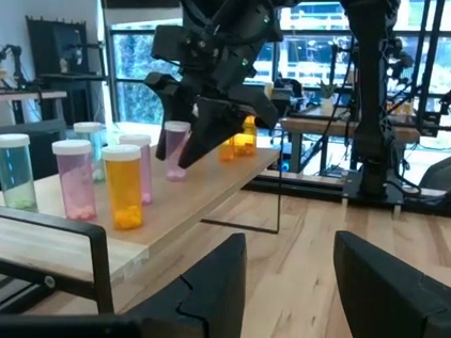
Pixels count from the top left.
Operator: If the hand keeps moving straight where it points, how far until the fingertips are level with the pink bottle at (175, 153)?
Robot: 27.0 cm
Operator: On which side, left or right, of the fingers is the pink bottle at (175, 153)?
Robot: Left
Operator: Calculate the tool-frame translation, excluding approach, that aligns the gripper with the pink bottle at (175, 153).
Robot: 10.0 cm left and 3.8 cm down
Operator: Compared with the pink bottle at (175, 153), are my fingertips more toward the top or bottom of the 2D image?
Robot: Bottom
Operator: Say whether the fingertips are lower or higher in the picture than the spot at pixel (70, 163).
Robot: Lower
